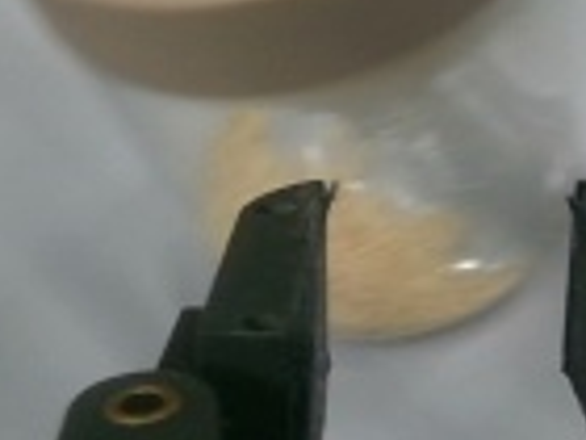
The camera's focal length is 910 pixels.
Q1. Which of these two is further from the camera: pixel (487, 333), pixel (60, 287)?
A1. pixel (60, 287)

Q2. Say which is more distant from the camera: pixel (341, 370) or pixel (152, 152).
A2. pixel (152, 152)

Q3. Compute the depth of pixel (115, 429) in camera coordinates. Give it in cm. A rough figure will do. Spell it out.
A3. seven centimetres

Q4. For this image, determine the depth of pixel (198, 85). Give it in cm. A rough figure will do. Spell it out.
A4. eleven centimetres

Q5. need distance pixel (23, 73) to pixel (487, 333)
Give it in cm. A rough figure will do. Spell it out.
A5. fourteen centimetres

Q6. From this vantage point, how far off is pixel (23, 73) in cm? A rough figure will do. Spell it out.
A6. twenty-four centimetres

